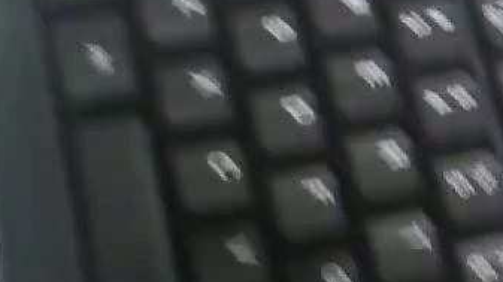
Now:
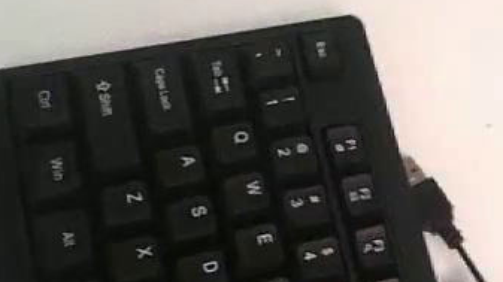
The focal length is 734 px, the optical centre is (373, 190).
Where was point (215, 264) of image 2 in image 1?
[305, 109]
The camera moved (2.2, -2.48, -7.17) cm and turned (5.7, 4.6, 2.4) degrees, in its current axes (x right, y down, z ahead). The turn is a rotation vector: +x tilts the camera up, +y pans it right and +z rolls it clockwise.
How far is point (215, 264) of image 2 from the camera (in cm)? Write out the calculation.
Match in image 1: (305, 109)
Lens distortion: small
Corrected for the turn = (305, 109) rotated by (-5.7, -4.6, -2.4) degrees = (244, 186)
Disparity in y = 186 - 264 = -78 px
Pixels from centre = 186 - 190 = -4 px
Depth = (focal length * move down - pixels from centre * move ahead) / disparity = (734 * (-2.48) - (-4) * (-7.17)) / (-78) = (-1820.32 - 28.68) / (-78) = -1849 / (-78) = 23.7 cm
